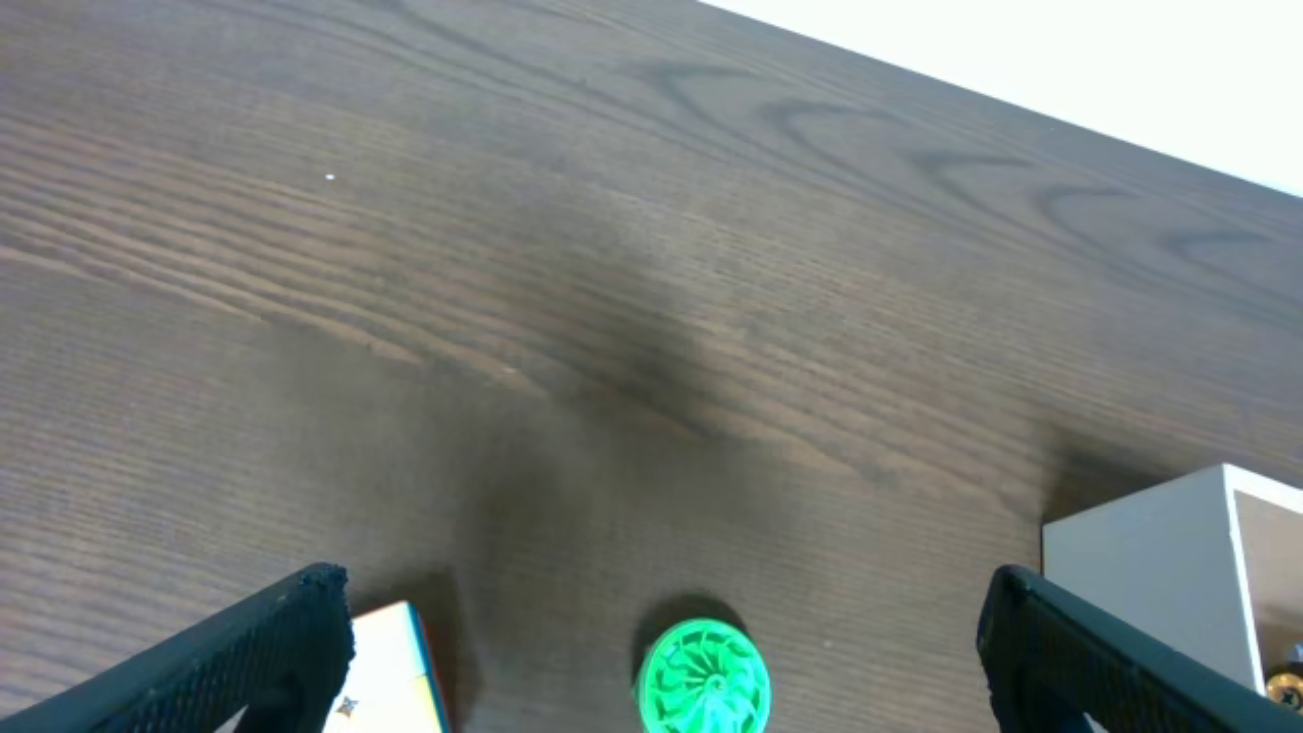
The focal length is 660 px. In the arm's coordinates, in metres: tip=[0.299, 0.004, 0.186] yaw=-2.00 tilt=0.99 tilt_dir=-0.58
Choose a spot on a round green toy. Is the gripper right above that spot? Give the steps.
Round green toy: at (703, 679)
Where the gripper would land: (542, 688)
Error right in the picture ≈ 0.059 m
Error up in the picture ≈ 0.004 m
Picture right, in the arm's axes = (cos(yaw), sin(yaw)) = (cos(-2.00), sin(-2.00)) = (-0.416, -0.909)
Picture up, in the arm's axes = (-sin(yaw), cos(yaw)) = (0.909, -0.416)
Move = error right · picture right + error up · picture up = 0.059 · (-0.416, -0.909) + 0.004 · (0.909, -0.416) = (-0.021, -0.055) m
Target = tip + move = (0.299, 0.004) + (-0.021, -0.055) = (0.278, -0.051) m
Distance to move = √((-0.021)² + (-0.055)²) = 0.059 m
Lined up (within 0.02 m)? 0.059 ≥ 0.02, so no
